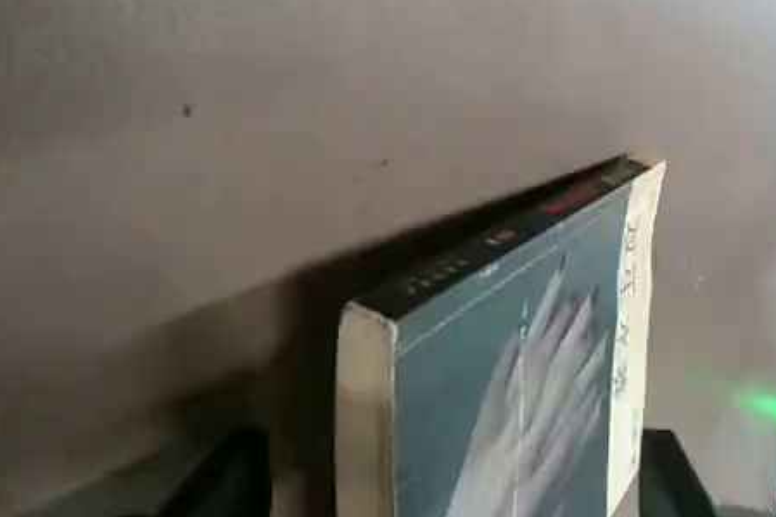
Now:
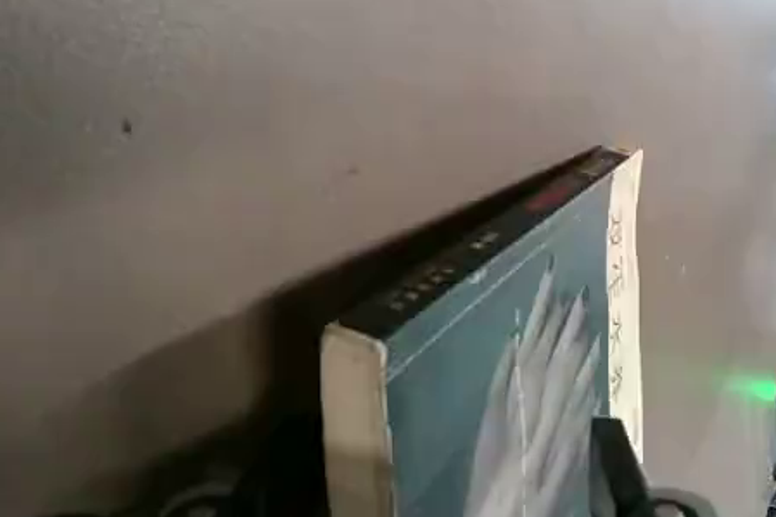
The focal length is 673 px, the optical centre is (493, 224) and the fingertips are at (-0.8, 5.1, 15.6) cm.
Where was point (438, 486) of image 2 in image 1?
[433, 460]
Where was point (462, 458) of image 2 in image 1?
[460, 436]
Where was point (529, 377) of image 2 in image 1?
[532, 369]
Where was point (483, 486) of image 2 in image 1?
[476, 465]
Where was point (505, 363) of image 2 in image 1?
[509, 353]
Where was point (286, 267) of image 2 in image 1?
[313, 247]
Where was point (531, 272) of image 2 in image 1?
[542, 270]
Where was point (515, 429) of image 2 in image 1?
[514, 415]
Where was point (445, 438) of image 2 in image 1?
[444, 416]
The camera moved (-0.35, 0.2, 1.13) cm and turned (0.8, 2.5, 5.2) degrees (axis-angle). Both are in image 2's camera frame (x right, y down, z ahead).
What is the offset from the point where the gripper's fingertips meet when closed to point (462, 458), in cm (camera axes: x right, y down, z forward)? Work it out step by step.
In image 1: (460, 436)
Lens distortion: small
With the camera's turn undone = (460, 436) rotated by (-0.8, -2.5, -5.2) degrees = (450, 450)
Parallax in x = 450 - 462 = -12 px
Pixels from centre = 450 - 493 = -43 px
Depth = (focal length · move right - pixels from centre · move ahead) / parallax = (673 · (-0.35) - (-43) · 1.13) / (-12) = (-235.55 - (-48.59)) / (-12) = -186.96 / (-12) = 15.6 cm
Right of the camera = (x - centre x) · depth / focal length = (462 - 493) · 15.6 / 673 = -0.7 cm
Down from the camera = (y - centre y) · depth / focal length = (458 - 224) · 15.6 / 673 = 5.4 cm
Offset = (right, down, depth) - fingertips = (-0.7, 5.4, 15.6) - (-0.8, 5.1, 15.6) = (0.1, 0.3, 0.0) cm
Would closing now pinch that exact spot? yes
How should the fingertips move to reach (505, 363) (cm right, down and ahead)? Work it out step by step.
In image 1: (509, 353)
Lens distortion: small
With the camera's turn undone = (509, 353) rotated by (-0.8, -2.5, -5.2) degrees = (492, 362)
Parallax in x = 492 - 505 = -13 px
Pixels from centre = 492 - 493 = -1 px
Depth = (focal length · move right - pixels from centre · move ahead) / parallax = (673 · (-0.35) - (-1) · 1.13) / (-13) = (-235.55 - (-1.13)) / (-13) = -234.42 / (-13) = 18.0 cm
Right of the camera = (x - centre x) · depth / focal length = (505 - 493) · 18.0 / 673 = 0.3 cm
Down from the camera = (y - centre y) · depth / focal length = (363 - 224) · 18.0 / 673 = 3.7 cm
Offset = (right, down, depth) - fingertips = (0.3, 3.7, 18.0) - (-0.8, 5.1, 15.6) = (1.1, -1.4, 2.4) cm
Would closing now pinch that exact spot? no
